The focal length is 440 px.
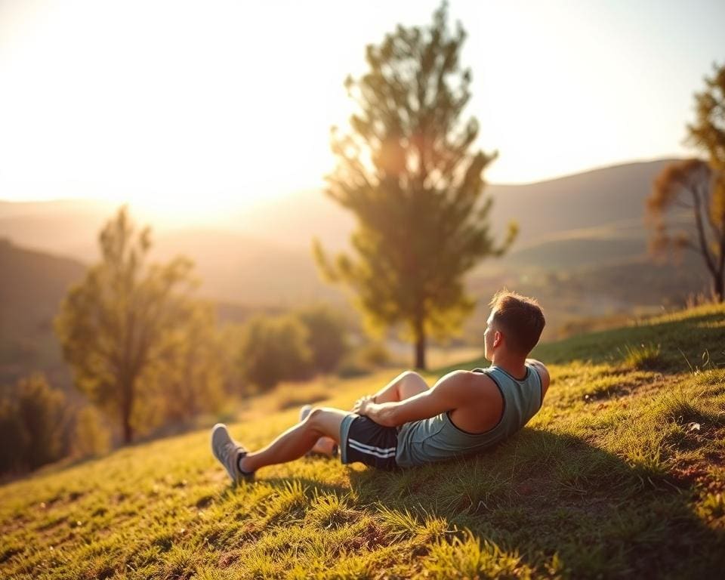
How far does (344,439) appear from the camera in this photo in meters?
3.78

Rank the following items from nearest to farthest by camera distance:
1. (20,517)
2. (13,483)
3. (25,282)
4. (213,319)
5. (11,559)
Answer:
(11,559) → (20,517) → (13,483) → (213,319) → (25,282)

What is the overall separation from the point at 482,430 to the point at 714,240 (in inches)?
757

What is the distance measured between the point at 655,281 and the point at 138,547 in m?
71.0

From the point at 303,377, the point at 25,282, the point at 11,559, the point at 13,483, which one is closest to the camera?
the point at 11,559

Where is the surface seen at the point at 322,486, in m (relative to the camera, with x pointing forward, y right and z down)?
(3.84, -0.35, 1.72)

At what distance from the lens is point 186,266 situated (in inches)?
763

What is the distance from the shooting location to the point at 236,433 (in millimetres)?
9078

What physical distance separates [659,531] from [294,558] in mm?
2109

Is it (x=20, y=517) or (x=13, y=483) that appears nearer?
(x=20, y=517)

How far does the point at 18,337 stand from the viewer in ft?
211

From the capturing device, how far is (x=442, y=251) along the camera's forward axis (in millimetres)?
15305

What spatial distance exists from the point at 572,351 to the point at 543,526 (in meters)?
4.67

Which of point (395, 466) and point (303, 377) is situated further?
point (303, 377)

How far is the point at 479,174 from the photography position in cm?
1524

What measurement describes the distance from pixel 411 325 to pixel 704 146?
10384mm

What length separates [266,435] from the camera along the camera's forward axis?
7504 millimetres

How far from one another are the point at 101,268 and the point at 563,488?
19.4 m

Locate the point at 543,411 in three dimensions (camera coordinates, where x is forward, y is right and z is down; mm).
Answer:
(4086, 1686, 1137)

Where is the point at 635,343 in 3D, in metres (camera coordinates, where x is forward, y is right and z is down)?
(5.41, 3.37, 0.67)

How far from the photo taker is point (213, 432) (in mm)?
4914

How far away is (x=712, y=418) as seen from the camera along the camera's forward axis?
298cm

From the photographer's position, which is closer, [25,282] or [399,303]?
[399,303]
